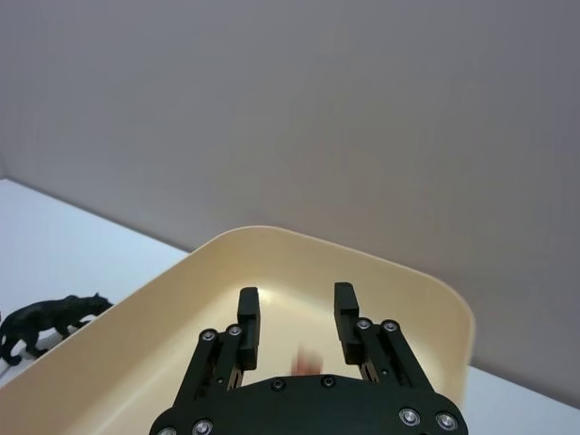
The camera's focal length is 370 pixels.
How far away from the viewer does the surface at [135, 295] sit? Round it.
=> It's 30 cm away.
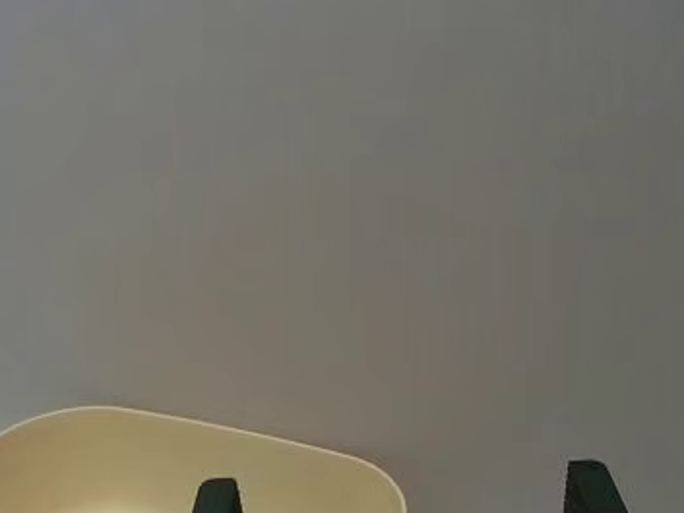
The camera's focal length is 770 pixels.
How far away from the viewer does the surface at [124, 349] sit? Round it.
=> It's 44 cm away.
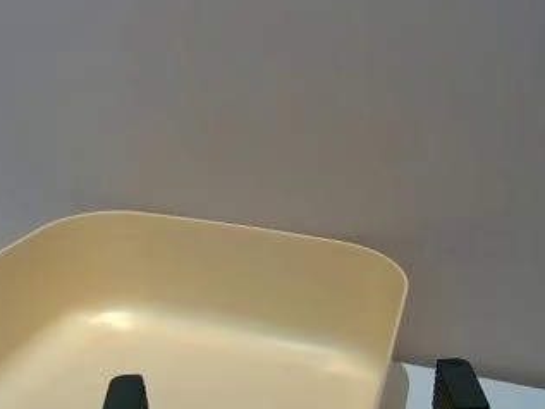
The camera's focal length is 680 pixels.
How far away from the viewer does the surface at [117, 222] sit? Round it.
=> It's 47 cm away.
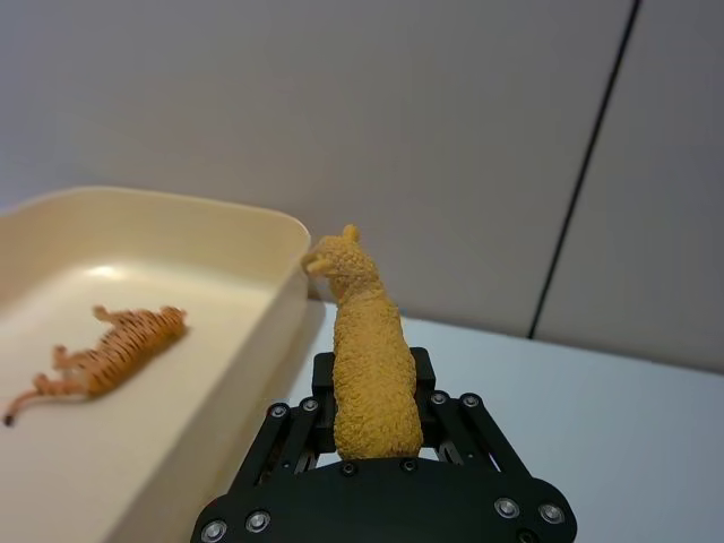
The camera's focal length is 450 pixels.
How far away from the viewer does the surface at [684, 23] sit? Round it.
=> It's 24 cm away.
